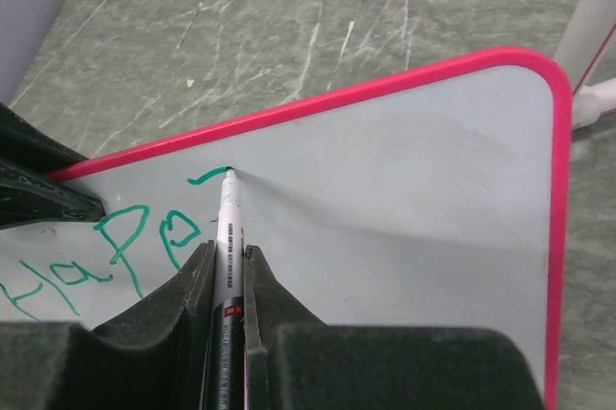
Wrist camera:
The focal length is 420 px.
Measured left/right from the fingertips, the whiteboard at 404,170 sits 7.2 centimetres to the right.
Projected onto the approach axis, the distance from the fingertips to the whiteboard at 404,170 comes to 4.0 centimetres.
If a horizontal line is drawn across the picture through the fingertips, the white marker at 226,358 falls below it.
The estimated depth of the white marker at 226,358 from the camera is 9.8 centimetres.
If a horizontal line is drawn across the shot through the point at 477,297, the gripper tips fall above it.
